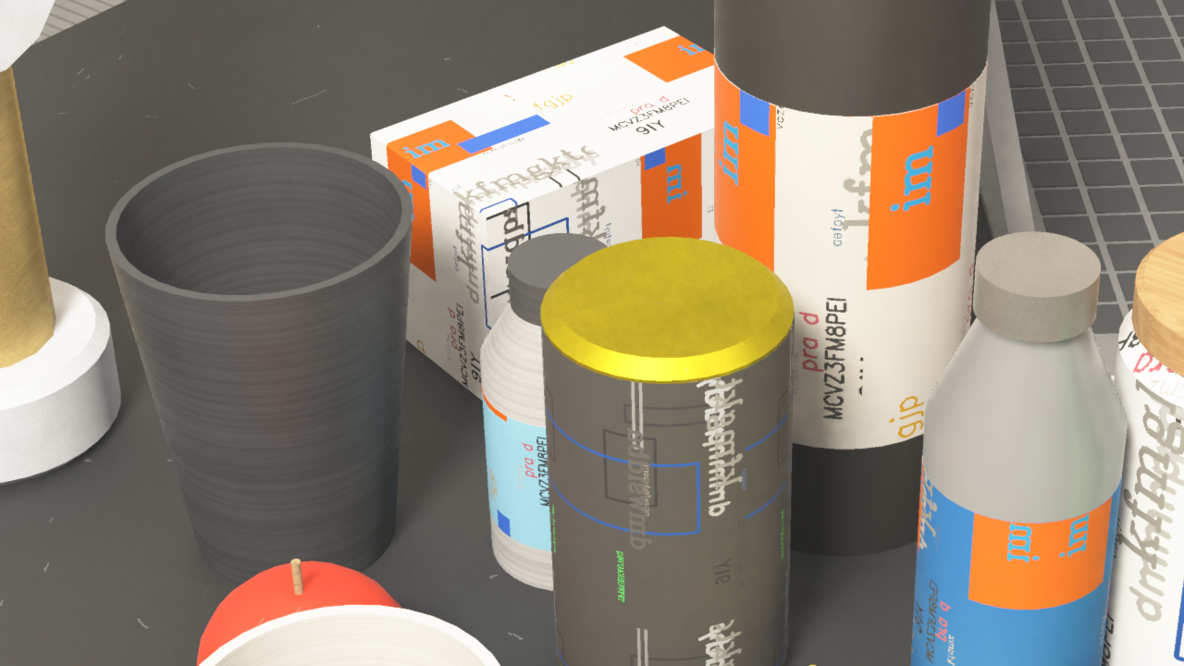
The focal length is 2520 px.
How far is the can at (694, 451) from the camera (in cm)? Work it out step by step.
Physical size ≈ 6.4 cm
Opposite edges: (547, 451), (791, 451)
Apparent size = 791 - 547 = 244 px
Distance from the camera = focal length · physical size / apparent size = 2520 · 6.4 / 244 = 66.1 cm
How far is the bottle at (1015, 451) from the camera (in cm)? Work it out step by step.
Physical size ≈ 4.9 cm
Opposite edges: (923, 445), (1123, 458)
Apparent size = √((1123 - 923)² + (458 - 445)²) = 200 px
Distance from the camera = focal length · physical size / apparent size = 2520 · 4.9 / 200 = 61.7 cm
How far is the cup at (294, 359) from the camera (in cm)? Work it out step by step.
Physical size ≈ 7.3 cm
Opposite edges: (146, 376), (404, 347)
Apparent size = √((404 - 146)² + (376 - 347)²) = 260 px
Distance from the camera = focal length · physical size / apparent size = 2520 · 7.3 / 260 = 70.8 cm
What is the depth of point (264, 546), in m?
0.735
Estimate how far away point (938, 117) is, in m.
0.679
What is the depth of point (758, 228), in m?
0.704
